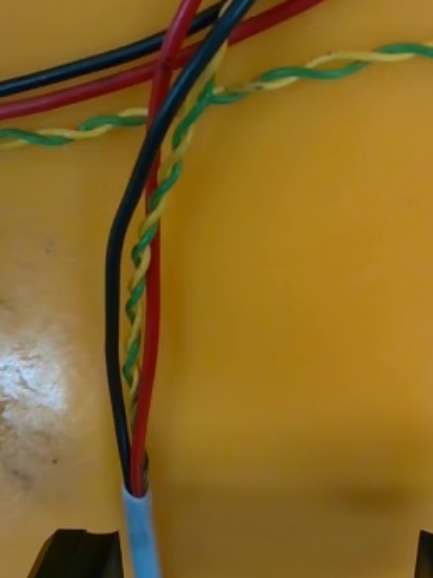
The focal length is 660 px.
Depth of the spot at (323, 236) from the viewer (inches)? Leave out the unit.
3.5
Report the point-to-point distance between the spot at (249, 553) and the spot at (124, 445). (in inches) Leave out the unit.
1.4
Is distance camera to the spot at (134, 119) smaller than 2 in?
no
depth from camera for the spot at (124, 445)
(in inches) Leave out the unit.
4.1
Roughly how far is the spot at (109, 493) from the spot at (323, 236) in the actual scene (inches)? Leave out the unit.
2.3
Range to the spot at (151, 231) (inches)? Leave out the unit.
3.4
